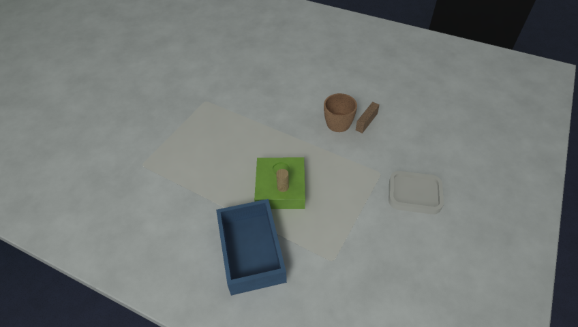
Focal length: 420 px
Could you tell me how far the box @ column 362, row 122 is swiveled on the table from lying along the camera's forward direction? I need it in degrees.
36 degrees
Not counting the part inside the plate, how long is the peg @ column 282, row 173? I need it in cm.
4cm
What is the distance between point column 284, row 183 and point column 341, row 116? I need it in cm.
19cm
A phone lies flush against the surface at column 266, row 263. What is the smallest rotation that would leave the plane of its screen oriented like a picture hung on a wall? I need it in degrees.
90 degrees
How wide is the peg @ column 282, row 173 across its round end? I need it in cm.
2cm
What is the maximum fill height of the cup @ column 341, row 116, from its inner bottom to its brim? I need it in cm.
5cm
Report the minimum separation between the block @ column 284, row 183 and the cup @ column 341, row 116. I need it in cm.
11cm
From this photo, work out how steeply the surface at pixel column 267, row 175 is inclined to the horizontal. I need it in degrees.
0 degrees
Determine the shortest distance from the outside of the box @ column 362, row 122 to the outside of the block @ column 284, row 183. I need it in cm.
14cm
